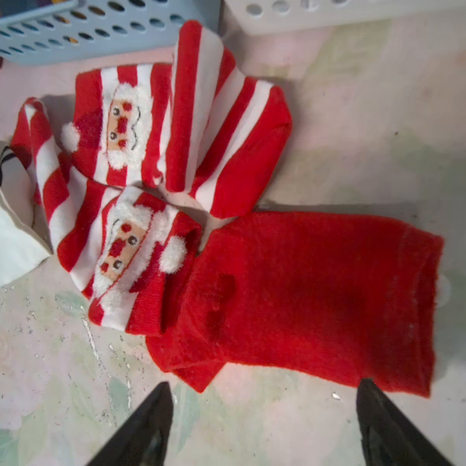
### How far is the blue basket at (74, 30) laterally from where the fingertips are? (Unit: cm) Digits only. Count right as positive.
-12.1

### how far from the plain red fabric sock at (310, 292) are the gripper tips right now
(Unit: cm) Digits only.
5.6

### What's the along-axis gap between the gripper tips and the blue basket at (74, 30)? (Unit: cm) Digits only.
14.5

